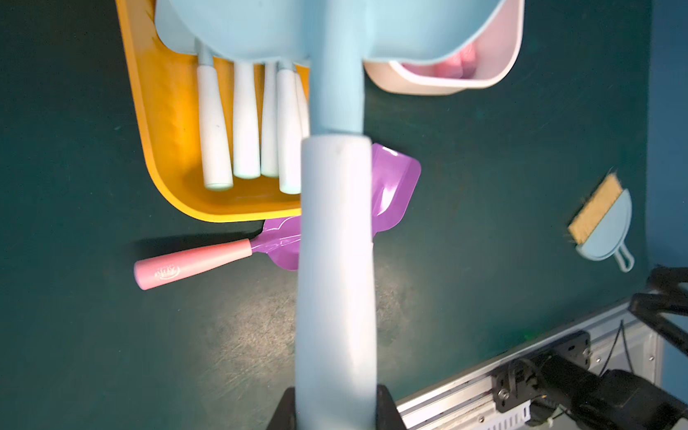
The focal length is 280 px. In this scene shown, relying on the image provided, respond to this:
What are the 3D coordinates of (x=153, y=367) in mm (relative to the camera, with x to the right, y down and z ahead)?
(-199, 149, 277)

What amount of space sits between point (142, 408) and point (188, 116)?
28.6cm

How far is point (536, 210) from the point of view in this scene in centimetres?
41.9

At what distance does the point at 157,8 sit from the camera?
235 millimetres

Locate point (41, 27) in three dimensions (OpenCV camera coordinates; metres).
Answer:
(-0.247, -0.143, 0.224)

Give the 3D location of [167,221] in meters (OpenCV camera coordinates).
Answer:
(-0.173, 0.007, 0.266)

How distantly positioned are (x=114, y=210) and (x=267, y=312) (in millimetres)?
175

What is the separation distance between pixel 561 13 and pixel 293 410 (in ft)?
1.757

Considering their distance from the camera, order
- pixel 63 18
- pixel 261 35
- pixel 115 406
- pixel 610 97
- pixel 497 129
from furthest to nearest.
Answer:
pixel 610 97 > pixel 497 129 > pixel 115 406 > pixel 63 18 > pixel 261 35

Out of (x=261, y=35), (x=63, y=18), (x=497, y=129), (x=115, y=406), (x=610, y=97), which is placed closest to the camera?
(x=261, y=35)

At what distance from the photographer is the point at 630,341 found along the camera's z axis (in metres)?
0.525

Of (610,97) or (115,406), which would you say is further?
(610,97)

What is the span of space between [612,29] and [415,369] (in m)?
0.542

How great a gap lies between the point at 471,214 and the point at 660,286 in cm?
18.5

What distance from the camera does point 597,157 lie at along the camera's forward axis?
44.5 cm

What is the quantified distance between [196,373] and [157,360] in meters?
0.042

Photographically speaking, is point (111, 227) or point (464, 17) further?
point (111, 227)

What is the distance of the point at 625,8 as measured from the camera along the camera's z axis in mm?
427

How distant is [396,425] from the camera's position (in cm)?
7.1

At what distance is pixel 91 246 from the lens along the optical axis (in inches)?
9.78

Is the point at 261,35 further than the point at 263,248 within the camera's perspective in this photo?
No

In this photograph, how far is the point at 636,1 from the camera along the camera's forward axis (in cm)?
43.1

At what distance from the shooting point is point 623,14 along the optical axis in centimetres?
42.7
